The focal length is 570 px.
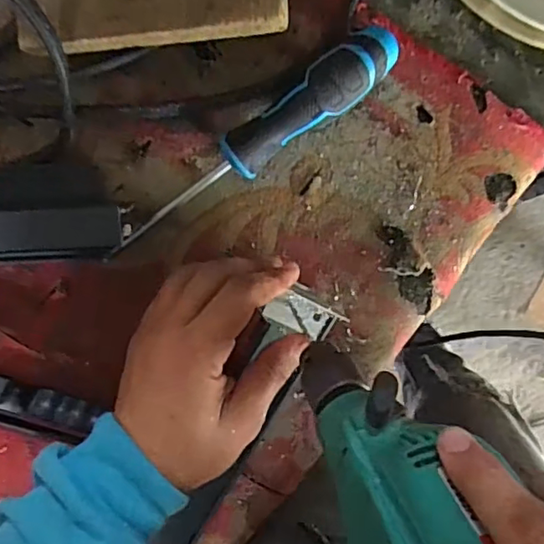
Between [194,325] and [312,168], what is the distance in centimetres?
12.6

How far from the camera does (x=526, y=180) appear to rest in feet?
1.157

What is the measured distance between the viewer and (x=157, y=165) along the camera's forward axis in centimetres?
35.3

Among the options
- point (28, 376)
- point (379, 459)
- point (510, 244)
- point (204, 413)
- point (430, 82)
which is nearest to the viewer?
point (379, 459)

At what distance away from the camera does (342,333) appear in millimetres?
363

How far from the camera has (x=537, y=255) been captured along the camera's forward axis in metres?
1.158

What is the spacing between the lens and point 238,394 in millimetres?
299

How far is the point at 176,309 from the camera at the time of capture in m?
0.303

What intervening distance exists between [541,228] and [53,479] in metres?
1.088

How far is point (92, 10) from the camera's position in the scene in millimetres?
298

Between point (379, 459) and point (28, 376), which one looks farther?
point (28, 376)

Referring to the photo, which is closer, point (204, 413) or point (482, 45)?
point (204, 413)

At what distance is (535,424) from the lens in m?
1.202

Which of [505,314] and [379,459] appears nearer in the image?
[379,459]

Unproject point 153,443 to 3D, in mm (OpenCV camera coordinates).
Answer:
(-59, 86, 285)

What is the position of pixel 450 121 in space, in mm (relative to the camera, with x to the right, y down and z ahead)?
(107, -90, 344)

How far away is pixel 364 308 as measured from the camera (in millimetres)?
362

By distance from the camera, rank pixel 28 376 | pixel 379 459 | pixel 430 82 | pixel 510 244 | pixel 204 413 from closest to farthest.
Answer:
pixel 379 459 → pixel 204 413 → pixel 430 82 → pixel 28 376 → pixel 510 244

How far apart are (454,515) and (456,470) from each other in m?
0.014

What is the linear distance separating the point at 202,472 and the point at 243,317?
0.268 ft

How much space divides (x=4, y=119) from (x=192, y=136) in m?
0.114

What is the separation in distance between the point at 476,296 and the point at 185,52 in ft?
3.124

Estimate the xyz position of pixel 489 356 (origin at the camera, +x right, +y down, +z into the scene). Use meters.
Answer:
(0.440, 0.172, 1.162)
